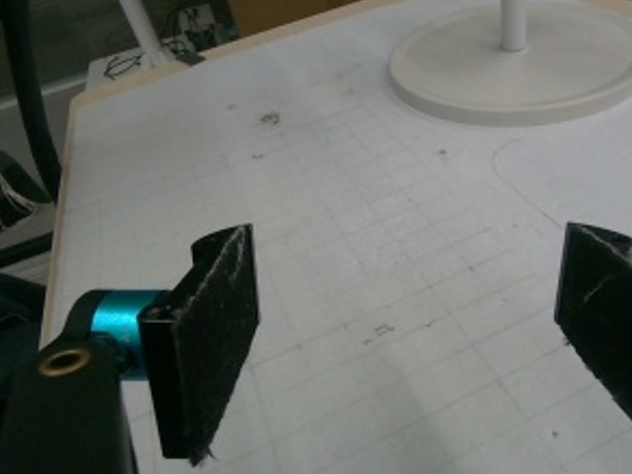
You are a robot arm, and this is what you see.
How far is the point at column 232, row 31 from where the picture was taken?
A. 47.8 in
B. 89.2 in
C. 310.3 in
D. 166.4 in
B
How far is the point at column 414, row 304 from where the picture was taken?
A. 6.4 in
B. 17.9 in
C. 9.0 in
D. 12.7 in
C
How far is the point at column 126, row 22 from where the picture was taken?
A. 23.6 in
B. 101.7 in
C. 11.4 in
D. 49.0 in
B
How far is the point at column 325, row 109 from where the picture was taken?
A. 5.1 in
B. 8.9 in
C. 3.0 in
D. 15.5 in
D
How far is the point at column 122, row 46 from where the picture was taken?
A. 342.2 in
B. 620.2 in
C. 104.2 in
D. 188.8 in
C
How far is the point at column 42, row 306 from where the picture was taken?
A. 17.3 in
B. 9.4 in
A
